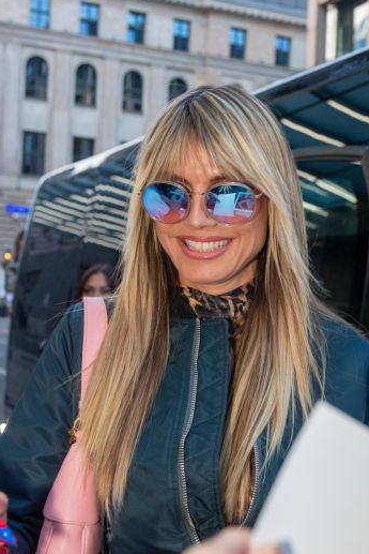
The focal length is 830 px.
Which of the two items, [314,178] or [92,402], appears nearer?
[92,402]

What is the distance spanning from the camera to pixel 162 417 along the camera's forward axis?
5.55ft

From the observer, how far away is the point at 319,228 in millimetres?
3944

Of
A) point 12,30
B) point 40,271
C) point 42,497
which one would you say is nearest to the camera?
point 42,497

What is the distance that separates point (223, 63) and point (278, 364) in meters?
46.5

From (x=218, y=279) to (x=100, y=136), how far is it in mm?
43384

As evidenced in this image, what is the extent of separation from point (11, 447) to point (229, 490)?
0.46 metres

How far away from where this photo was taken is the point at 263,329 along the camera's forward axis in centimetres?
181

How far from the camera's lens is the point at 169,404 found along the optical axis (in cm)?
170

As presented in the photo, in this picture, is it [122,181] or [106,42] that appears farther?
[106,42]

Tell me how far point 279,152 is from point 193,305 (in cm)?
40

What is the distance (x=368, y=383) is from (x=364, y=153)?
1.98 metres

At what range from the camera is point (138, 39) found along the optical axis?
45.9 meters

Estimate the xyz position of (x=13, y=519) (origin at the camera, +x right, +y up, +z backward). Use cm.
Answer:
(-35, -49, -168)

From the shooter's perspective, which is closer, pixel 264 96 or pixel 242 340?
pixel 242 340

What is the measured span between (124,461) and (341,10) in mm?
29081

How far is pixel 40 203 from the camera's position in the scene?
8.33 metres

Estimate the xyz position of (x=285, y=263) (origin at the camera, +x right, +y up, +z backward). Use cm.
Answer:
(23, 3, -186)

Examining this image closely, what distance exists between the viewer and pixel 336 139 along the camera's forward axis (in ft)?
12.4

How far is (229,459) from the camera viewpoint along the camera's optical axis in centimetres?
165

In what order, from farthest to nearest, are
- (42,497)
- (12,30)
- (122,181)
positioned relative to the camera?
(12,30), (122,181), (42,497)

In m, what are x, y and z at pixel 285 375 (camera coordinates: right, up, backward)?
(0.21, -0.20, -1.71)

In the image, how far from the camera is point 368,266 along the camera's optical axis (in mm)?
3465
